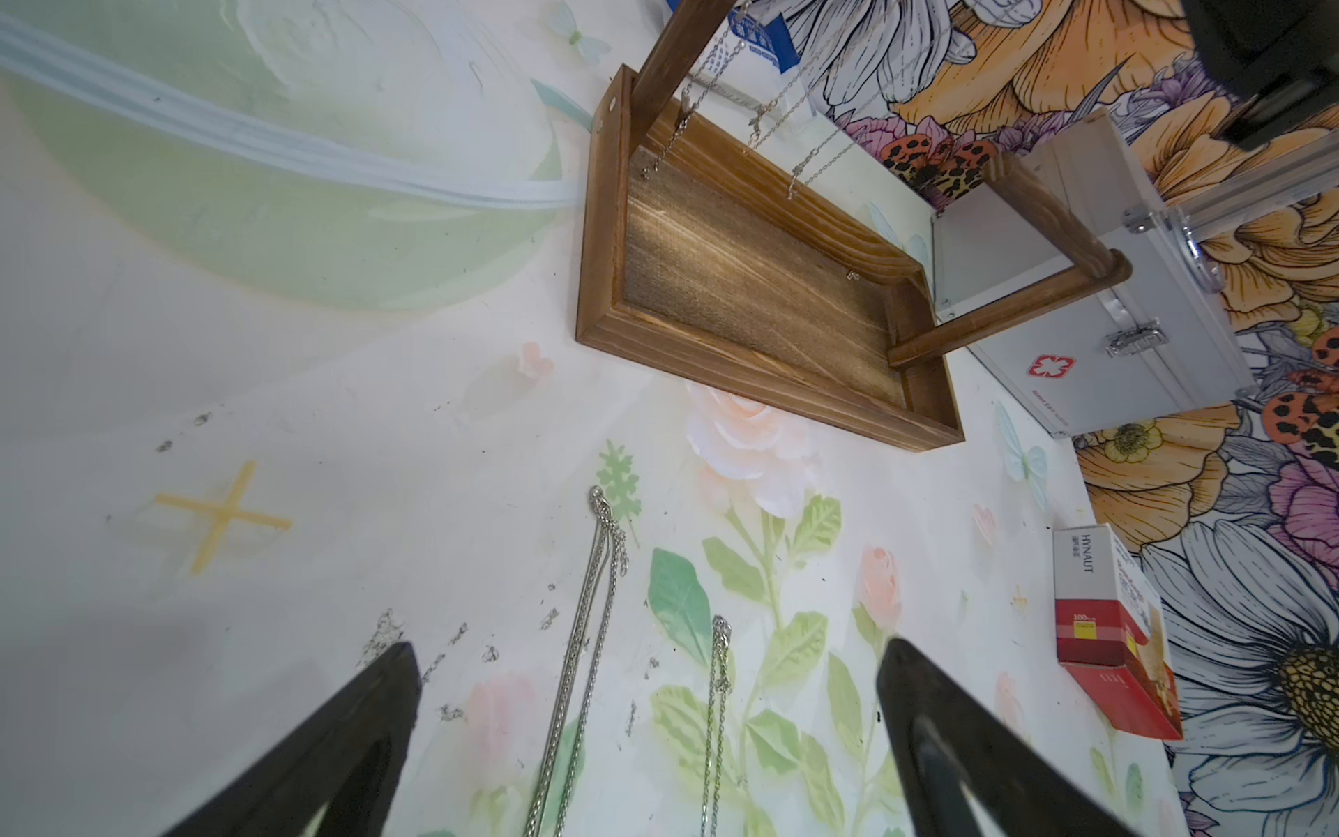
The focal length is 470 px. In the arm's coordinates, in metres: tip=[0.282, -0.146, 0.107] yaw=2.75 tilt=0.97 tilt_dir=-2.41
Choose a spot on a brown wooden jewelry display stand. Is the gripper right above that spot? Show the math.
Brown wooden jewelry display stand: pixel (761, 312)
Going straight down, the gripper lands at: (510, 638)
Gap right in the picture ~ 0.152 m
Gap up in the picture ~ 0.183 m
Picture right, in the arm's axes = (cos(yaw), sin(yaw)) = (cos(2.75), sin(2.75)) = (-0.924, 0.382)
Picture up, in the arm's axes = (-sin(yaw), cos(yaw)) = (-0.382, -0.924)
Move = gap right * picture right + gap up * picture up = 0.152 * (-0.924, 0.382) + 0.183 * (-0.382, -0.924) = (-0.210, -0.111) m
New position = tip + move = (0.282, -0.146) + (-0.210, -0.111) = (0.072, -0.257) m
Distance to move = sqrt((-0.210)**2 + (-0.111)**2) = 0.238 m
Lined up (within 0.02 m)? 0.238 >= 0.02, so no
